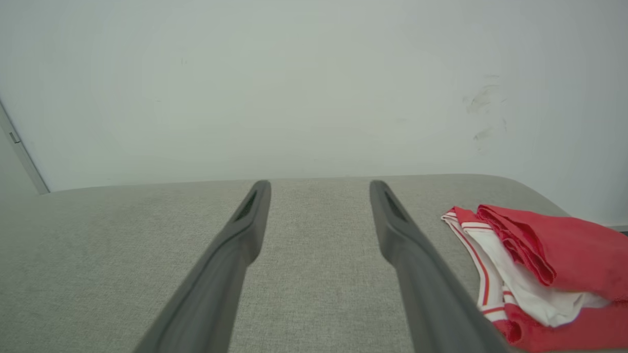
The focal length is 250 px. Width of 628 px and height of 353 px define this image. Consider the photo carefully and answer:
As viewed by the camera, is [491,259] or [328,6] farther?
[328,6]

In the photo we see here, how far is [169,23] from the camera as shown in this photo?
60.5cm

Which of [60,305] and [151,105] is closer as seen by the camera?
[60,305]

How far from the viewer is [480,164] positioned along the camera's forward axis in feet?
2.196

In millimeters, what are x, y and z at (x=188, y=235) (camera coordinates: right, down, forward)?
(-178, 83, 355)

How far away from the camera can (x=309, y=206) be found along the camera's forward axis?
0.404 metres

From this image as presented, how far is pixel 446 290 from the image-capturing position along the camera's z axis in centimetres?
6.2

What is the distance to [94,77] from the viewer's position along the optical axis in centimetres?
68.4

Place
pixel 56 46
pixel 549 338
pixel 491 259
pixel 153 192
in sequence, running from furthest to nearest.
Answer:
pixel 56 46 > pixel 153 192 > pixel 491 259 > pixel 549 338

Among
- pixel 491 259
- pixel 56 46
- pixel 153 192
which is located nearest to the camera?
pixel 491 259

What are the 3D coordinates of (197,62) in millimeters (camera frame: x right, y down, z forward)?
(-298, -294, 636)

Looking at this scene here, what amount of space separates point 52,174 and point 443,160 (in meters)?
1.286

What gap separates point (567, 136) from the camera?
61.6 cm

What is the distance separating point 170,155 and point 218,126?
0.634 feet

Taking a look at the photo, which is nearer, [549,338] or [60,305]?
[549,338]

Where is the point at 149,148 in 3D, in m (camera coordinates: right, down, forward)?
(-0.500, -0.085, 0.757)

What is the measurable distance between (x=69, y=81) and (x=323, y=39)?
740 mm

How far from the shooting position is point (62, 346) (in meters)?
0.220

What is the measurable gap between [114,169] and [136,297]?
730 millimetres

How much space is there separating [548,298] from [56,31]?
3.672 ft

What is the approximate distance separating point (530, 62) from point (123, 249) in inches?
34.57

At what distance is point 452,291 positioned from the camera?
0.201 ft

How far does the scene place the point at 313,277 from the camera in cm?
27.0
